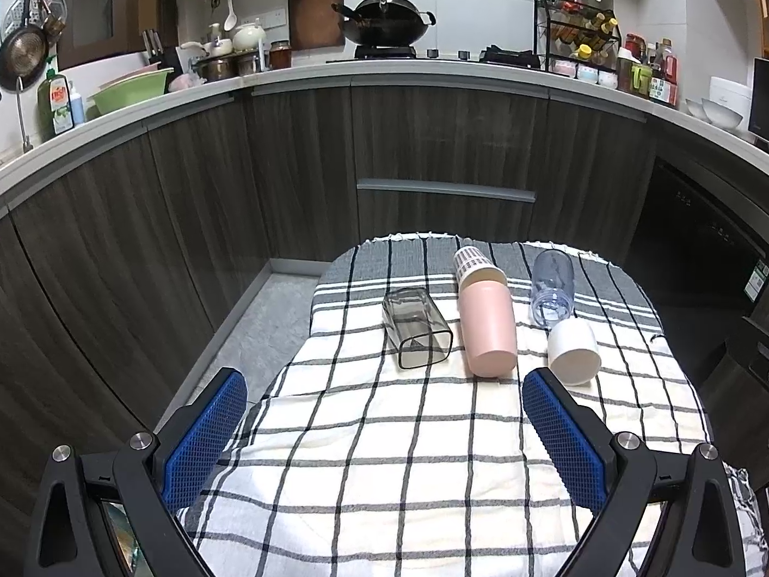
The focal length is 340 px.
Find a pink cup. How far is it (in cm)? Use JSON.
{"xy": [483, 302], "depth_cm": 40.0}
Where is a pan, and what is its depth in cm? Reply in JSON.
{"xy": [383, 19], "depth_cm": 87.2}
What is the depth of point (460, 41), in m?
1.176
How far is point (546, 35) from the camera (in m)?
0.942
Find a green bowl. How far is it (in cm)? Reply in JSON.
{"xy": [147, 86], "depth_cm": 77.0}
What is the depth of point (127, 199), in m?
0.570
